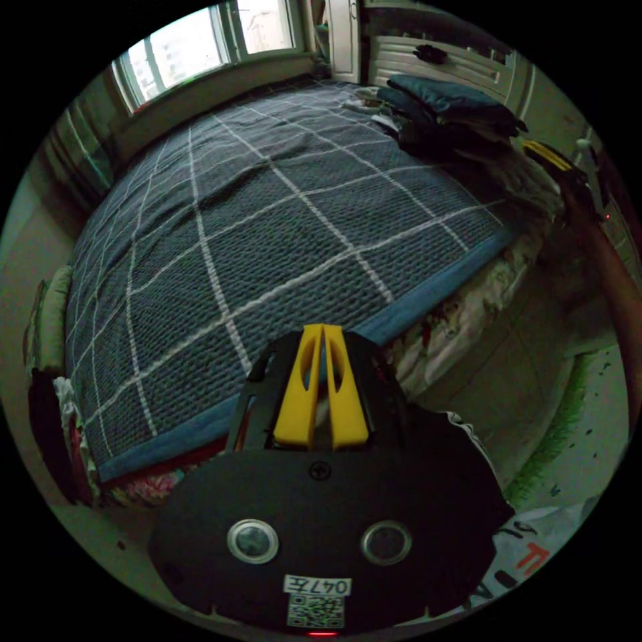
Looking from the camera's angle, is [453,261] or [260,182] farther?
[260,182]

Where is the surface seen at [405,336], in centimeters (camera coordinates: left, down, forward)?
(-10.6, 1.5, 23.4)

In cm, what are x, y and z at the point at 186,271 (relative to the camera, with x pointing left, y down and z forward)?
(24.1, -9.3, 26.9)

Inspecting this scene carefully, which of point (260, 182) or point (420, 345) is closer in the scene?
point (420, 345)

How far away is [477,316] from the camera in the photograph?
0.818 ft

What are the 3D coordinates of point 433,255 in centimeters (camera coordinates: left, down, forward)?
(-17.6, -11.3, 26.4)

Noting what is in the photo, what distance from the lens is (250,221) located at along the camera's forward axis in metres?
0.301

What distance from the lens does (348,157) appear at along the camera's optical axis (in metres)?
0.366

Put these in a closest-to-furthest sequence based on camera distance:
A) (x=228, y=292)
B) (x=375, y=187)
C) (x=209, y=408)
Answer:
(x=209, y=408) → (x=228, y=292) → (x=375, y=187)

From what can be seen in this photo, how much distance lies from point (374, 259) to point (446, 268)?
0.399 feet

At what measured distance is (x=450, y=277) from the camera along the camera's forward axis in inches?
9.83

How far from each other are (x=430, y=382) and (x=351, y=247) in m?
0.229

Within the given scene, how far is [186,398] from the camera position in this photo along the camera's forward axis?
0.207m

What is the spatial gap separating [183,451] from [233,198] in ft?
1.569

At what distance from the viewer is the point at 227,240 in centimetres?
28.9

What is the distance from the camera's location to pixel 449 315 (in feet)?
0.801

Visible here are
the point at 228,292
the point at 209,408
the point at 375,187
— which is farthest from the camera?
the point at 375,187

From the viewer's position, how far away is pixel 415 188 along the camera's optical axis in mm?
320

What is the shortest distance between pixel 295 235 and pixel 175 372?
280 mm

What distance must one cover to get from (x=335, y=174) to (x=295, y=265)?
0.885ft

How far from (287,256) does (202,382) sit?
217 millimetres

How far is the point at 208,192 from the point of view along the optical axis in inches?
13.42
